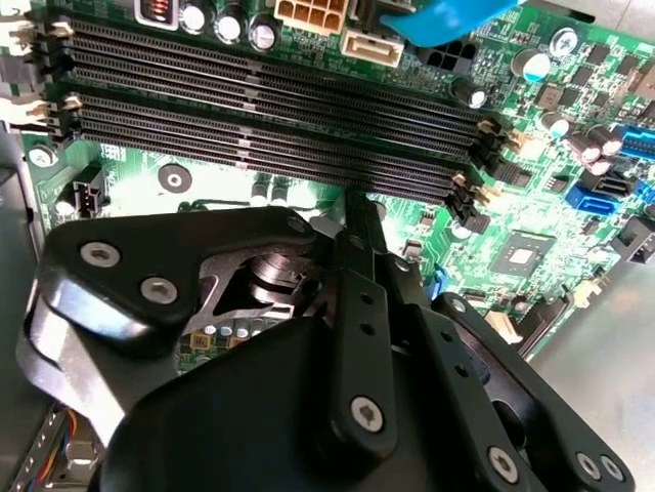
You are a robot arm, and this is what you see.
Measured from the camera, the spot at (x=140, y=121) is 126 mm away.
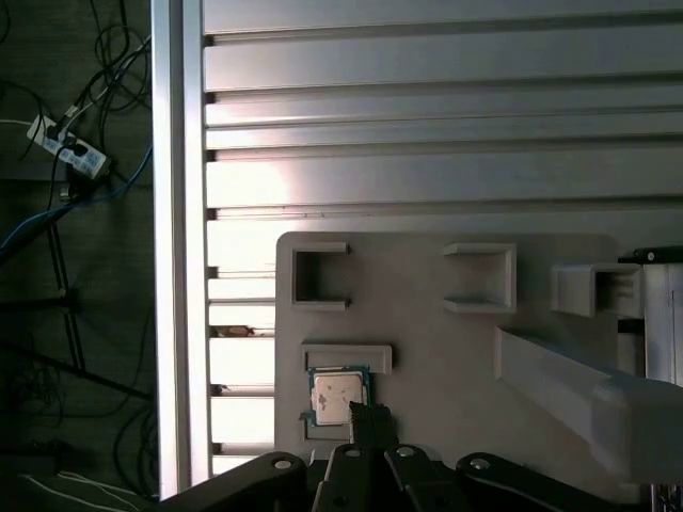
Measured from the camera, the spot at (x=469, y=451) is 269 mm away.
